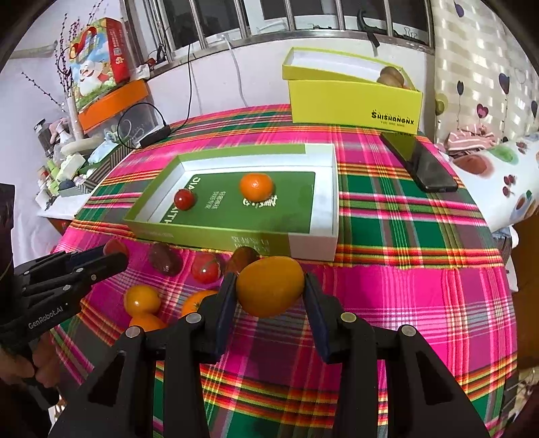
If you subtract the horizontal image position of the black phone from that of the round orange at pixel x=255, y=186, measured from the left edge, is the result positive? no
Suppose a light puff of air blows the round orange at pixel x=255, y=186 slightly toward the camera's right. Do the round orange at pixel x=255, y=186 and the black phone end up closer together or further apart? closer together
